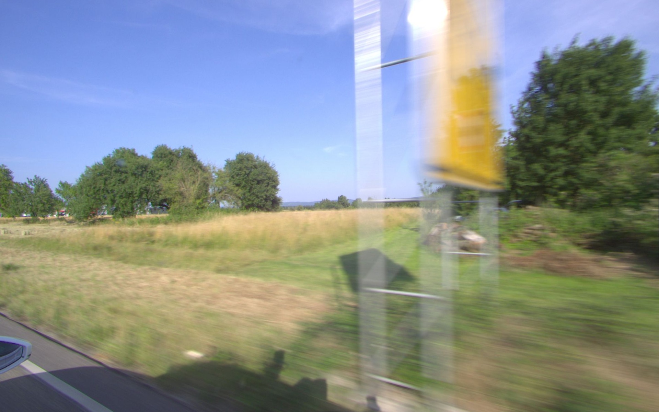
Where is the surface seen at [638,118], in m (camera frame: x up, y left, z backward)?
(3.94, -13.53, -14.80)

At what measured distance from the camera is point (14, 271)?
893 cm

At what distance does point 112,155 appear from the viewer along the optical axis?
1753 inches

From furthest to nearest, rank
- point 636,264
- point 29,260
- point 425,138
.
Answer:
point 29,260 > point 636,264 > point 425,138

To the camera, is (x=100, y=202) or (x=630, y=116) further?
(x=100, y=202)

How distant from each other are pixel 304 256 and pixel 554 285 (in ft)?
23.6

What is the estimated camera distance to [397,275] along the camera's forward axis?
893cm

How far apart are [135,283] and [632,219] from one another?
15.3 meters

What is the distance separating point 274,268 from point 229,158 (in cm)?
4008

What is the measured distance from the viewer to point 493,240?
12.4 metres

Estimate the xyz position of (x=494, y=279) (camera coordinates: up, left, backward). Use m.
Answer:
(-1.56, -3.96, -8.13)

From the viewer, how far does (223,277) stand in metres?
8.46

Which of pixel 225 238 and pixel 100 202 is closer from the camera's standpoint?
pixel 225 238

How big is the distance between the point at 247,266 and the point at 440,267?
5.57 m

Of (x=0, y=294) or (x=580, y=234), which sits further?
(x=580, y=234)

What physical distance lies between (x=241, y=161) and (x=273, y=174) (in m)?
5.23

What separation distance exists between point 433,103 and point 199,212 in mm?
41390

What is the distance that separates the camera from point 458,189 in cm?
1769

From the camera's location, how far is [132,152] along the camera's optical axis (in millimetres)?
46593

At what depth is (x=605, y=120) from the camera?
15.4m

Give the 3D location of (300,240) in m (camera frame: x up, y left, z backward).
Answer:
(-1.04, 1.12, -12.81)

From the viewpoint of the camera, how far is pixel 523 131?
54.3 ft

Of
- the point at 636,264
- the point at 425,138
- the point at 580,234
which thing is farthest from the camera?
the point at 580,234
